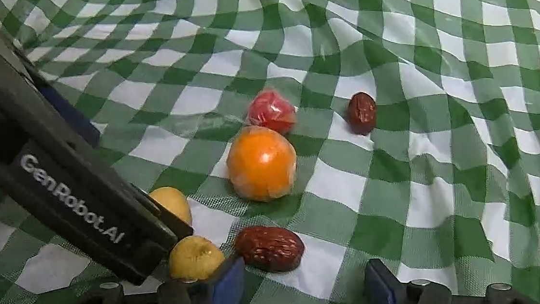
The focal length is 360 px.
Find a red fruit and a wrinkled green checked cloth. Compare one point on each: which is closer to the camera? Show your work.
Red fruit: at (272, 111), depth ~ 23.1 cm
Wrinkled green checked cloth: at (477, 49), depth ~ 33.0 cm
Depths: 23.1 < 33.0
Answer: red fruit
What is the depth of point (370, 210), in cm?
19.6
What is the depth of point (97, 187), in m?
0.080
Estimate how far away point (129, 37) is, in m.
0.339
